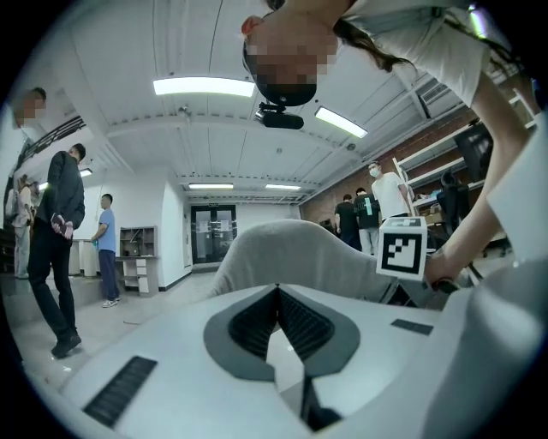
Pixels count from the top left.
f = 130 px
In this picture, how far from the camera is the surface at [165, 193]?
2.39 m
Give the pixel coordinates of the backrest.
[291, 253]
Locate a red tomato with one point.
can't see any red tomato
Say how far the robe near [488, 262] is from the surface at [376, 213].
no robe in view
